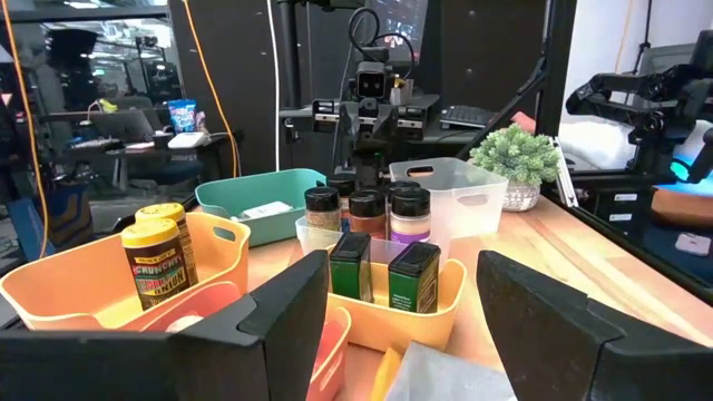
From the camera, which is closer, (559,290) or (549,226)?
(559,290)

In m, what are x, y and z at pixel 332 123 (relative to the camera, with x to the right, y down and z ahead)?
(-0.044, -0.134, 0.594)

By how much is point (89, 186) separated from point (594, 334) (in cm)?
407.6

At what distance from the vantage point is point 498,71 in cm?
257.1

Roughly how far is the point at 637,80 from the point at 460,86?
1963 millimetres

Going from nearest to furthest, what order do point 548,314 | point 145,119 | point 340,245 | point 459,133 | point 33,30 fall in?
point 548,314
point 340,245
point 459,133
point 145,119
point 33,30

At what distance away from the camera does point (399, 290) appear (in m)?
0.316

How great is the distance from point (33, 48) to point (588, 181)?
3.957 m

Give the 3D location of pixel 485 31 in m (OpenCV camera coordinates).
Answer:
(0.872, -1.197, 2.485)

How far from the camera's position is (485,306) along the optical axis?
9.8 cm

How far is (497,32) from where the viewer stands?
249.3 centimetres

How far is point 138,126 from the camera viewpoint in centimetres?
220.9

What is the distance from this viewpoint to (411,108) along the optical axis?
0.582m

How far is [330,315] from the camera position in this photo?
1.021ft

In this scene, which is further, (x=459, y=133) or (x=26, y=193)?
(x=26, y=193)

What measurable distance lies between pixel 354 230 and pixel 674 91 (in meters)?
0.712

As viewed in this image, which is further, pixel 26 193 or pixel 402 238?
pixel 26 193

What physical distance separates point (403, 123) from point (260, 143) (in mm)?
2345

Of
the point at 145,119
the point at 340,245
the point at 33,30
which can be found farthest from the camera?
the point at 33,30

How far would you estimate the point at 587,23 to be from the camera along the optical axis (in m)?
2.610

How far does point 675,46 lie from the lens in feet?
4.528

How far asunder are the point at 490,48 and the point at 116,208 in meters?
3.485

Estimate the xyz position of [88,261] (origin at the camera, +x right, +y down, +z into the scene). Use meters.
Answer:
(-0.301, 0.063, 0.396)
